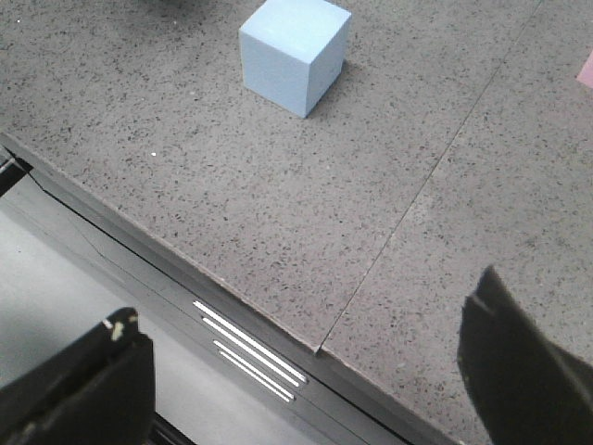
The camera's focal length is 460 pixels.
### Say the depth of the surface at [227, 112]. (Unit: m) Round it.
Maybe 0.36 m.

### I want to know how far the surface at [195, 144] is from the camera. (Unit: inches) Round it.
Roughly 14 in from the viewpoint.

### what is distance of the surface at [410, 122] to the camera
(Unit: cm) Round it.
That's 37 cm.

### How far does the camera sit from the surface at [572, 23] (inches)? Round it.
Its depth is about 17 in.

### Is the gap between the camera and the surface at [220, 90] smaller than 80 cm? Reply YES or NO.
YES

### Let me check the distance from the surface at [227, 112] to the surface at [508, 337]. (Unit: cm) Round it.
About 30 cm, straight-line.

